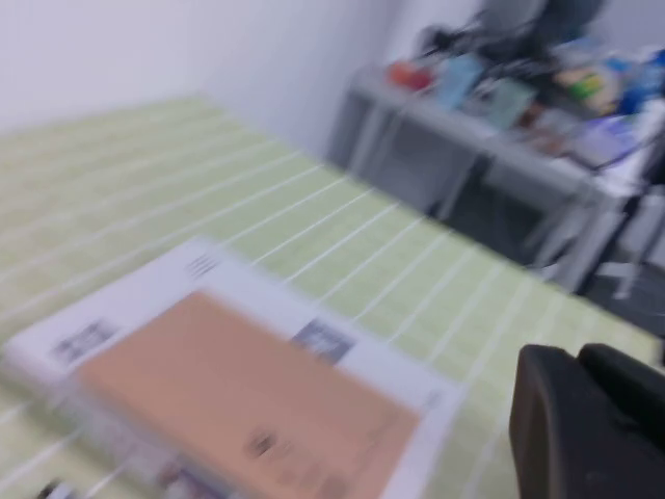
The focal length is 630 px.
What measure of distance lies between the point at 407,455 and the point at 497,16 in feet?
5.016

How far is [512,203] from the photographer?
2930mm

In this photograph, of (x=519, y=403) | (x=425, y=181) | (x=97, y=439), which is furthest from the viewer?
(x=425, y=181)

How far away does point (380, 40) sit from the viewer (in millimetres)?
1409

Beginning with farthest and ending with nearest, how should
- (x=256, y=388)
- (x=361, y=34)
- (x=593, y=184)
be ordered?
(x=593, y=184), (x=361, y=34), (x=256, y=388)

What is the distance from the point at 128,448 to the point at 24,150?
0.413m

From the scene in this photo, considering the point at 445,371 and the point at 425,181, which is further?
the point at 425,181

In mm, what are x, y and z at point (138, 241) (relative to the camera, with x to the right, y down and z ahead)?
(-179, -16, 606)

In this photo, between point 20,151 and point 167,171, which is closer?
point 20,151

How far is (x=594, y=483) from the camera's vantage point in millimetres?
67

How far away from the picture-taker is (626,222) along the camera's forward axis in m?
1.691

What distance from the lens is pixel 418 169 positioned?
2.065 m

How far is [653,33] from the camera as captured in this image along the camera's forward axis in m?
2.620

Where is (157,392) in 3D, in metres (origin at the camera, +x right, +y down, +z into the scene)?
(-0.113, 0.090, 0.424)

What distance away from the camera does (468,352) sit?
1.985 ft

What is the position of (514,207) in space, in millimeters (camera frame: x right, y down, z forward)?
(872, -235, 2911)

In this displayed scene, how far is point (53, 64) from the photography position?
70.3cm

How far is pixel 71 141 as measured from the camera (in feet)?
2.374

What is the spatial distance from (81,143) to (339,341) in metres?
0.400

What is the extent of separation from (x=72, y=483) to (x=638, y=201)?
5.324ft

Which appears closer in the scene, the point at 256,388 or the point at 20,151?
the point at 256,388

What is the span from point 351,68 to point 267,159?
612 mm

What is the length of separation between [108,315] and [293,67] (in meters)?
0.784
